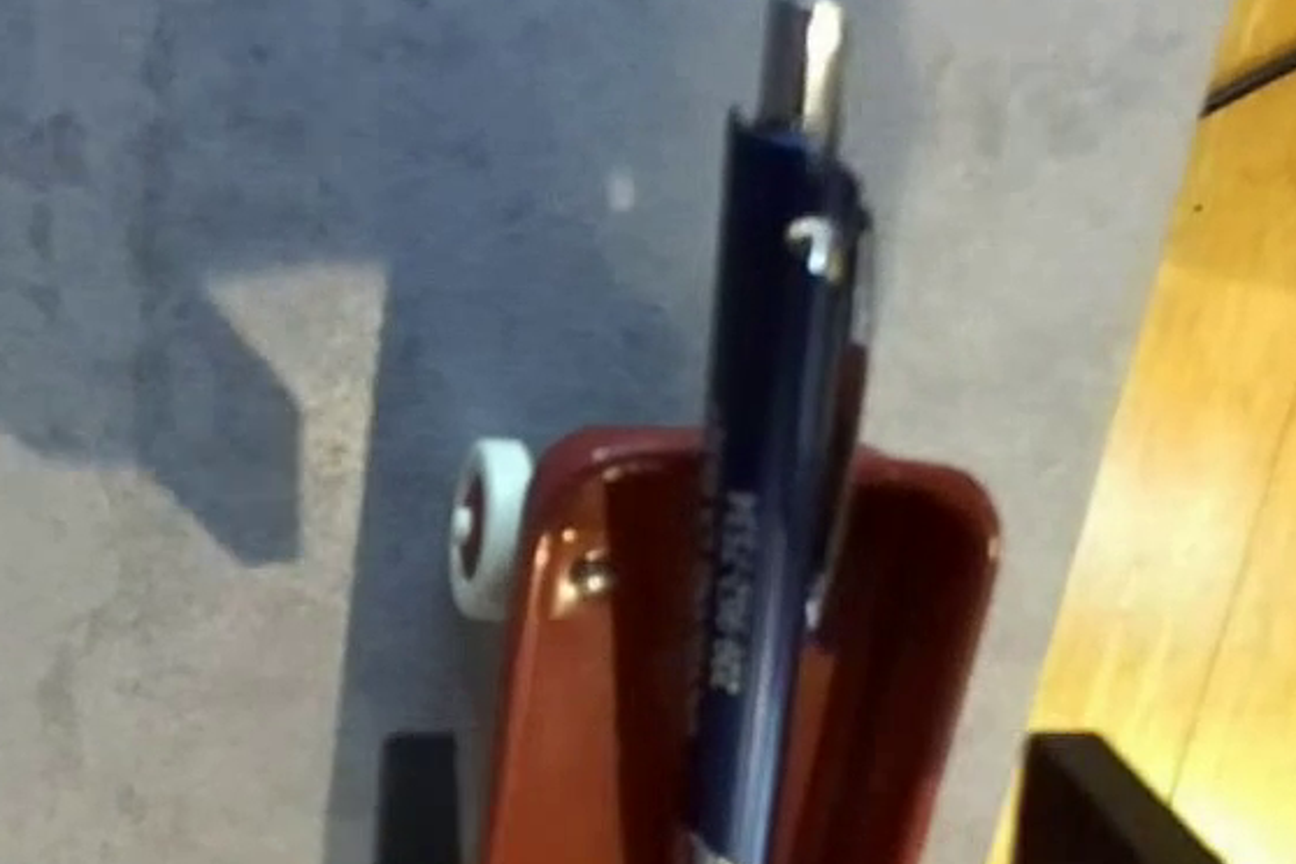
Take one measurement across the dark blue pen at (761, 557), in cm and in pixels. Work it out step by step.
Physical span ≈ 1.2 cm
Opposite edges: (697, 552), (825, 563)
Span in the image = √((825 − 697)² + (563 − 552)²) = 128 px
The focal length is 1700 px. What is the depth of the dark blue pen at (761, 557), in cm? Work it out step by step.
Distance = focal length × physical span ÷ span in the image = 1700 × 1.2 ÷ 128 = 15.9 cm
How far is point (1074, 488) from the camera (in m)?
0.219
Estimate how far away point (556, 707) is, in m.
0.193
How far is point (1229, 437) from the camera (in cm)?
112.1
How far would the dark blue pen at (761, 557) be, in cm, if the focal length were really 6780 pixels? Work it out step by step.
Distance = focal length × physical span ÷ span in the image = 6780 × 1.2 ÷ 128 = 63.6 cm
